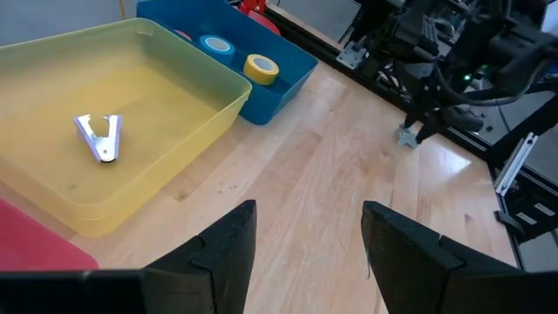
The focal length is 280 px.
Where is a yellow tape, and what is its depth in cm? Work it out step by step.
Pixel: (260, 67)
Endpoints: (245, 62), (276, 77)
Apparent size = sqrt((276 - 245)^2 + (77 - 62)^2) = 34 px
Actual size ≈ 5.9 cm
Distance from the camera = focal length * actual size / apparent size = 280 * 5.9 / 34 = 48.6 cm
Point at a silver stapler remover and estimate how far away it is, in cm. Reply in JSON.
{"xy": [105, 148], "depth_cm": 28.8}
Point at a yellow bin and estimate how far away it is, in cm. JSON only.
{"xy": [235, 87], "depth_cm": 38.7}
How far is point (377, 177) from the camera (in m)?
0.461
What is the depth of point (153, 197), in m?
0.288
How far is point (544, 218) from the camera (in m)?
0.673
